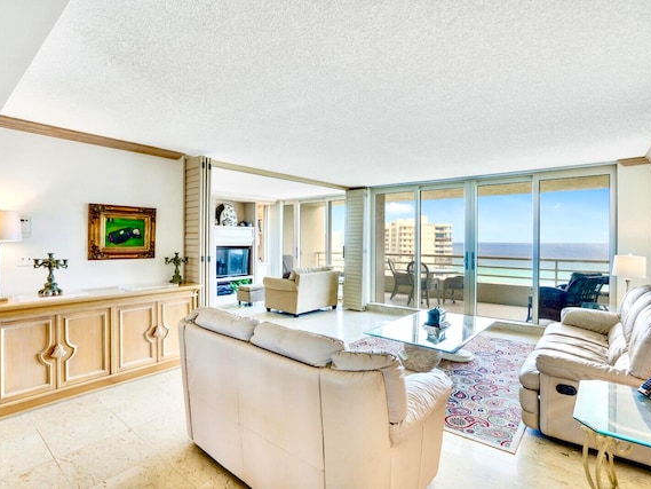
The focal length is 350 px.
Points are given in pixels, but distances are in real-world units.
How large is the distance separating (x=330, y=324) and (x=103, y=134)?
397 cm

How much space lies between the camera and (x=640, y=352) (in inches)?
82.1

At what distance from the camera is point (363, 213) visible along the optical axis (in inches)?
268

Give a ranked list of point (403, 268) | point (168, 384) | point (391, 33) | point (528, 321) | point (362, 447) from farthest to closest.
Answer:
point (403, 268)
point (528, 321)
point (168, 384)
point (391, 33)
point (362, 447)

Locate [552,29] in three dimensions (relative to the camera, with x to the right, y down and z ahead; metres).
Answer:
(1.07, -1.02, 1.67)

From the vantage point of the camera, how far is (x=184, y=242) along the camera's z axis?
167 inches

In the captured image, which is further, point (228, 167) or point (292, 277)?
point (292, 277)

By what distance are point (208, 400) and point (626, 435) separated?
6.73 feet

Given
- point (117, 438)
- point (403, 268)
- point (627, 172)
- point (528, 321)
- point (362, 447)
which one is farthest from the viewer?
point (403, 268)

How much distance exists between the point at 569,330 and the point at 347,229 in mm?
4267

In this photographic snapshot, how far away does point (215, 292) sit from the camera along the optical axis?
7.30m

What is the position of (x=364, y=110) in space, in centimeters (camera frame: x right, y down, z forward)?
(30, -104, 275)

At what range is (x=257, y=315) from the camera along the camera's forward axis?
628 cm

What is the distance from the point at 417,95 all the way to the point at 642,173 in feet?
12.1

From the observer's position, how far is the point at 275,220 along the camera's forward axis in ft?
29.5

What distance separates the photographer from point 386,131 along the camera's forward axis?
326cm

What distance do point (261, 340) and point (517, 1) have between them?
1.91m

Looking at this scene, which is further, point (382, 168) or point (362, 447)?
point (382, 168)

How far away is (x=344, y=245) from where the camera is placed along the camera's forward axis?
7.07 m

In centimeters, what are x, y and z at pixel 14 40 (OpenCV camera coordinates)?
(-125, -82, 142)

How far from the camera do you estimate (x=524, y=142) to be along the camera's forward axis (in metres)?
3.60

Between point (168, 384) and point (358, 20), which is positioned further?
point (168, 384)

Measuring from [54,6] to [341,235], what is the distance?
6.93 m
